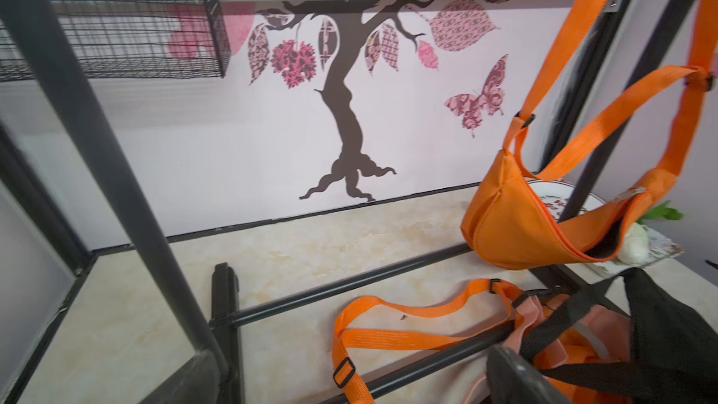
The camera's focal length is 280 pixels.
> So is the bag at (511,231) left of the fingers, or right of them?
Right.
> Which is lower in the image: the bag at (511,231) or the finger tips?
The finger tips.
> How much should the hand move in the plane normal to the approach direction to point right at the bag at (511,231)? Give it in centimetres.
Right by 21.5 centimetres, down by 10.8 centimetres.
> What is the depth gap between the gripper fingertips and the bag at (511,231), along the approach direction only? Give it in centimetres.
Approx. 26.0 centimetres.
